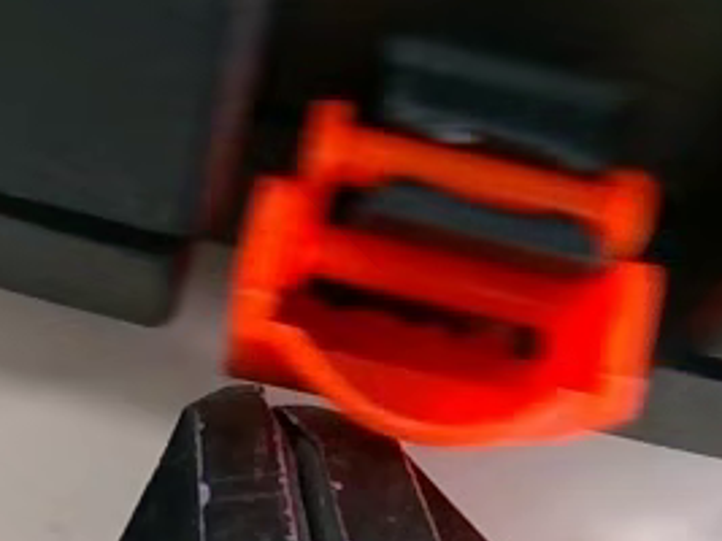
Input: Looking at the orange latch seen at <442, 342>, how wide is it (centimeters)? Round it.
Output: 3 cm
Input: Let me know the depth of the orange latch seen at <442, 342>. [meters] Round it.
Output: 0.08 m
